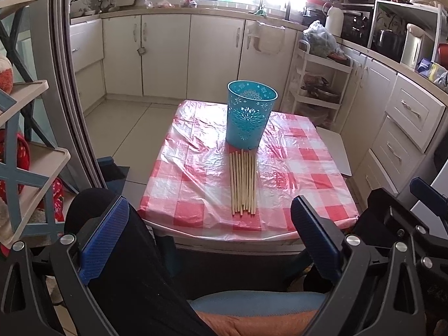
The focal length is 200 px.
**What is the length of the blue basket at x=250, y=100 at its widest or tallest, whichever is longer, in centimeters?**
19.2 cm

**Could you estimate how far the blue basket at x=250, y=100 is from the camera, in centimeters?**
44.1 cm

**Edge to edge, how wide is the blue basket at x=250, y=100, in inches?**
4.1 in

